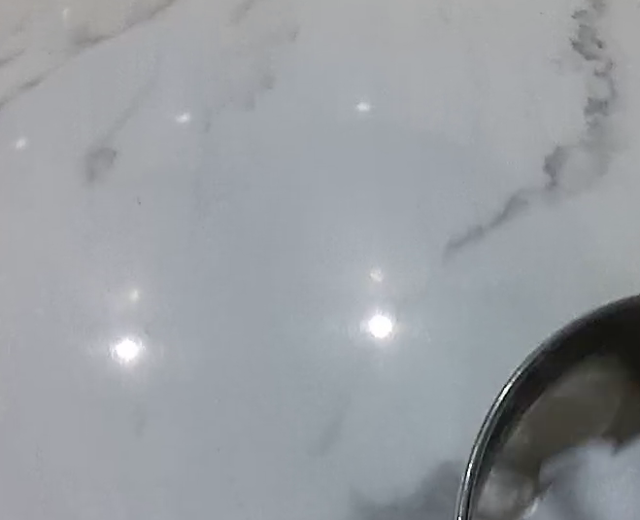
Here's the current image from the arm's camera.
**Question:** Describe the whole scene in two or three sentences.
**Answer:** A glossy white surface with grey, marble-like veins fills most of the view, with several bright spots of light reflected in it. In the lower right corner, part of a shiny, rounded metal object with a curved rim is visible, cut off by the edge of the photo.

**Question:** From the point at (290, 213), how far is pixel (248, 43)? No need to be exact.
**Answer:** approximately 5 in

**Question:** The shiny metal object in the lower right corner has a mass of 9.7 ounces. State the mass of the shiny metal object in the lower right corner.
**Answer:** 9.7 ounces

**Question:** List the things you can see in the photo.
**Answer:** A marble-patterned white surface and part of a shiny, round-rimmed metal object are in view.

**Question:** Quick one: depth of the point at (290, 213)? No need to be exact.
**Answer:** approximately 11 in

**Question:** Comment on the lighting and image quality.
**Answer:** Bright lights reflect as glowing spots on the glossy surface, and the image looks slightly soft.

**Question:** Which has the larger depth value, pixel (557, 21) or pixel (177, 242)?
**Answer:** pixel (557, 21)

**Question:** please estimate depth for the bowl at (573, 398)
No need to be exact.
**Answer:** approximately 6 in

